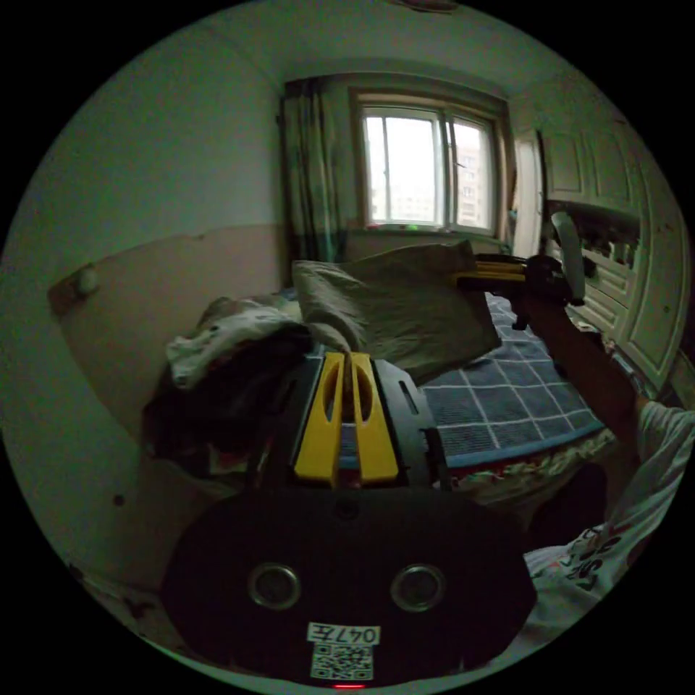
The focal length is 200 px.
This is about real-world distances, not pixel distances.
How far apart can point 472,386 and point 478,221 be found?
2.62m

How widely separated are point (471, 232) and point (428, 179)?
34.36 inches

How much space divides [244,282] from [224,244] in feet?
1.02

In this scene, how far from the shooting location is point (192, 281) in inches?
32.77

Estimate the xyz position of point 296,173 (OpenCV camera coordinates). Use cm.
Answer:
(-53.6, -178.1, 151.0)

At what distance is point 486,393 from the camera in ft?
2.23

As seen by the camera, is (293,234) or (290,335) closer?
(290,335)

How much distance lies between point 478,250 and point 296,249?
2.14 metres

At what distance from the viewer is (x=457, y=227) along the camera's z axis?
2122 mm

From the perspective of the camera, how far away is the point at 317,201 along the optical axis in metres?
1.71

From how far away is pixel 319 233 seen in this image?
1.87 meters

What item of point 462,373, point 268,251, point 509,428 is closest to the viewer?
point 509,428

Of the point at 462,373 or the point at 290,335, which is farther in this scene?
the point at 462,373

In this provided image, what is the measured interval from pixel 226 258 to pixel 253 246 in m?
0.33

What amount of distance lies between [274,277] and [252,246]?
389 millimetres

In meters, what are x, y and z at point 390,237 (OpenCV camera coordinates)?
(0.465, -1.332, 2.114)

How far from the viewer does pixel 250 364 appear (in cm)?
42.7

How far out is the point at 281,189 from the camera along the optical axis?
1571mm

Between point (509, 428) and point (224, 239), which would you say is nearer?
point (509, 428)

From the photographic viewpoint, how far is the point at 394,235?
210.1cm

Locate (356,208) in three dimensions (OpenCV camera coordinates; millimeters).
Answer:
(71, -1678, 2028)

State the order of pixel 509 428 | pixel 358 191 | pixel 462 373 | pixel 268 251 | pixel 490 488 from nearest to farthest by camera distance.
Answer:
pixel 490 488, pixel 509 428, pixel 462 373, pixel 268 251, pixel 358 191

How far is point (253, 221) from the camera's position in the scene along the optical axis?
1260 millimetres
